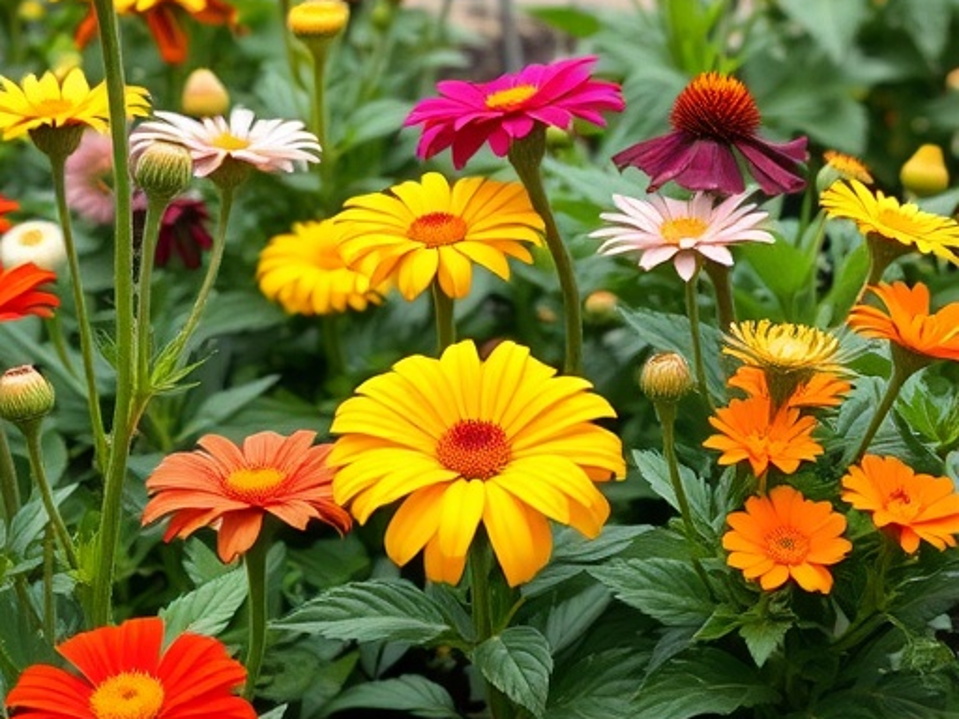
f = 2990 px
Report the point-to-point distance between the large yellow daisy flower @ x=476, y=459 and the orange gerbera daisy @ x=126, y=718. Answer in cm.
17.6 cm
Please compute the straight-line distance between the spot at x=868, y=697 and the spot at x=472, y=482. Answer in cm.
23.1 cm
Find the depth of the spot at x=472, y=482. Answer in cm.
115.6 cm
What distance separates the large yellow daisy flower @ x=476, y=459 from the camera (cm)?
116.6 cm
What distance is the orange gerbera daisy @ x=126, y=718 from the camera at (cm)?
108.4 cm
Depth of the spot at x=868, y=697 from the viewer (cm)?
127.4 cm
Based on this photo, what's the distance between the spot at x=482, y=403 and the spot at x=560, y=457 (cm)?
5.4 cm
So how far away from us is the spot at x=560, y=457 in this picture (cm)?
115.9 cm
